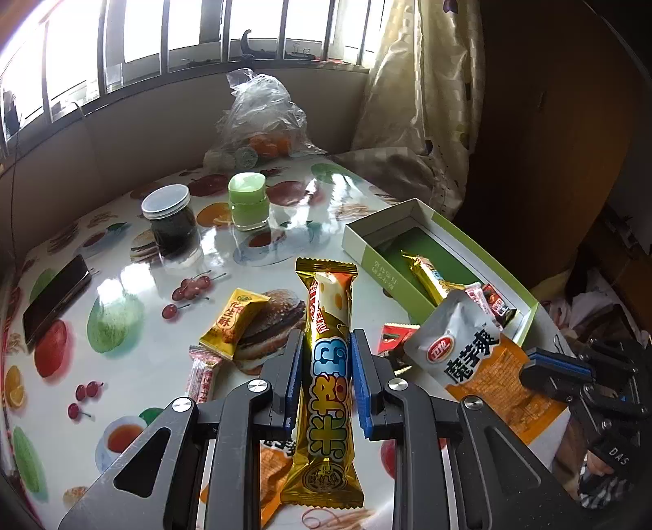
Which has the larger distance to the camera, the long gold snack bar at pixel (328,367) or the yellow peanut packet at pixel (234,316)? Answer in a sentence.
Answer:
Of the two, the long gold snack bar at pixel (328,367) and the yellow peanut packet at pixel (234,316), the farther is the yellow peanut packet.
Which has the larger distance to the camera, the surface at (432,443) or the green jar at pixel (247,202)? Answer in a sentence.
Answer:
Of the two, the surface at (432,443) and the green jar at pixel (247,202), the farther is the green jar at pixel (247,202).
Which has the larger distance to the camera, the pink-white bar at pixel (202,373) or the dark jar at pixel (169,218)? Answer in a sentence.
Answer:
Of the two, the pink-white bar at pixel (202,373) and the dark jar at pixel (169,218), the farther is the dark jar.
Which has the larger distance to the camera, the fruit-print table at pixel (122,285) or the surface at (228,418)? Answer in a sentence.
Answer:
Of the two, the fruit-print table at pixel (122,285) and the surface at (228,418), the farther is the fruit-print table at pixel (122,285).
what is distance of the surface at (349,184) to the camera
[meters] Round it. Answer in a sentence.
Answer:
Relative to the camera, the surface at (349,184) sits at a depth of 0.43 m.
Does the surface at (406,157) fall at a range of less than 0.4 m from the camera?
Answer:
no
